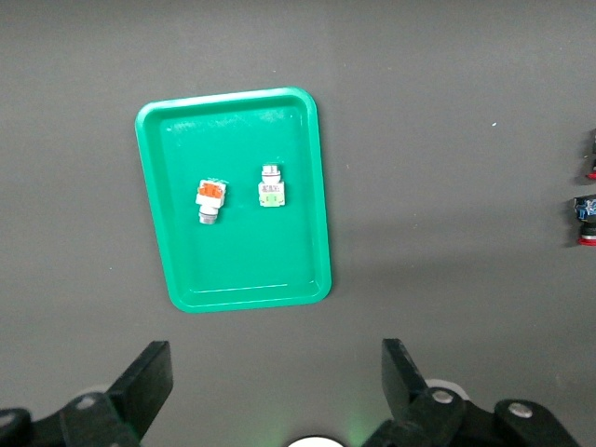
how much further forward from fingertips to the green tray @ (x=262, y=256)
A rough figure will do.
43 centimetres

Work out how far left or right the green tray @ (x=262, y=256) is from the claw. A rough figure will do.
left: 5 centimetres

